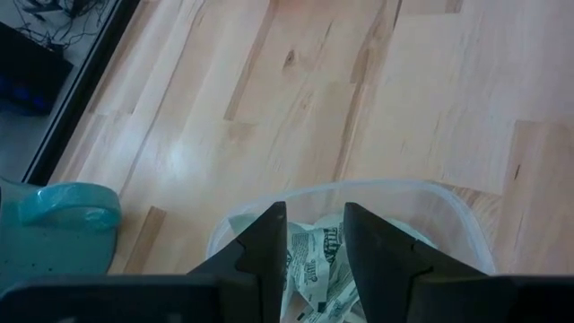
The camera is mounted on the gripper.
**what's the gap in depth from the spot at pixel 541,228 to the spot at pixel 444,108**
4.0 centimetres.

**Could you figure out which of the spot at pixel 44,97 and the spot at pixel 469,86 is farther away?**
The spot at pixel 44,97.

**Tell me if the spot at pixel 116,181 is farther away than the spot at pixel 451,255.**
Yes.

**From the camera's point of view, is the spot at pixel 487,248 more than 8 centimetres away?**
Yes.

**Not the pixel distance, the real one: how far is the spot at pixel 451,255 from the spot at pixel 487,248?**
1.8 centimetres.

